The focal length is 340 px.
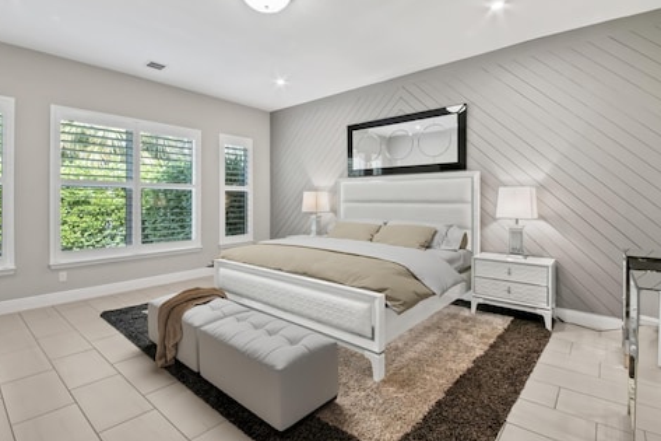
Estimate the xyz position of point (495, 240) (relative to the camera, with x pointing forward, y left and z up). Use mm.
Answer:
(3772, -1790, -199)

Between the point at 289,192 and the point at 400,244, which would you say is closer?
the point at 400,244

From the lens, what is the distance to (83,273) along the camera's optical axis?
13.2 feet

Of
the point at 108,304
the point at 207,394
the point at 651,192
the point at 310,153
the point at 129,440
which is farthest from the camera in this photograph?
the point at 310,153

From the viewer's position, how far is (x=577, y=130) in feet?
10.6

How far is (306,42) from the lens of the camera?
3.41 metres

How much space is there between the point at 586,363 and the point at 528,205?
4.45ft

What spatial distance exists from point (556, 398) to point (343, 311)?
1.37 metres

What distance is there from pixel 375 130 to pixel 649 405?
381cm

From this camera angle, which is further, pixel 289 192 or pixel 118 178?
pixel 289 192

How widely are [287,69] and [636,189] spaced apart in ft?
12.2

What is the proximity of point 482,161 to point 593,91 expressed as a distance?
113cm

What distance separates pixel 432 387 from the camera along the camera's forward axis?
7.27 feet

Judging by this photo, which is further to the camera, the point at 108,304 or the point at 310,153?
the point at 310,153

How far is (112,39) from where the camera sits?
10.9 feet

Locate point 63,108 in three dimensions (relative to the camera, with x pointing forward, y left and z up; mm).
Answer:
(3768, 3019, 1274)

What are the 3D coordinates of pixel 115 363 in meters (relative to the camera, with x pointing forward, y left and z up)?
(2.50, 1.55, -1.02)

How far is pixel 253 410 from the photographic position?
1.85m

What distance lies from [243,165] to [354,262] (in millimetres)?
3695

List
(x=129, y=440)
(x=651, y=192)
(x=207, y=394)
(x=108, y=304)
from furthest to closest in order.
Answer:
(x=108, y=304)
(x=651, y=192)
(x=207, y=394)
(x=129, y=440)

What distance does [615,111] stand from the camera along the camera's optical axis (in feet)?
10.0

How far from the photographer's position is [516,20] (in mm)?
3004

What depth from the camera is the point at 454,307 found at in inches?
150
